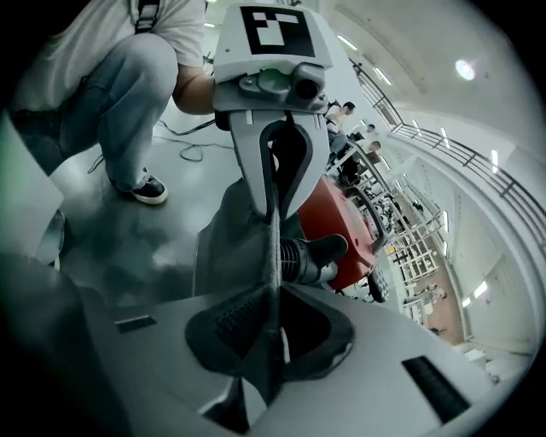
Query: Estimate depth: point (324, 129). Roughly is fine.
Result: Approximately 11 centimetres
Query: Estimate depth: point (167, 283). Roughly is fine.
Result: Approximately 29 centimetres
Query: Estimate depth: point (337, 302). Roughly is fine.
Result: Approximately 7 centimetres
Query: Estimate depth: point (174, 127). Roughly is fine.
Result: Approximately 61 centimetres
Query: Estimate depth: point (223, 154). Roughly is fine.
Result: Approximately 73 centimetres
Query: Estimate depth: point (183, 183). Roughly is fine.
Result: Approximately 48 centimetres
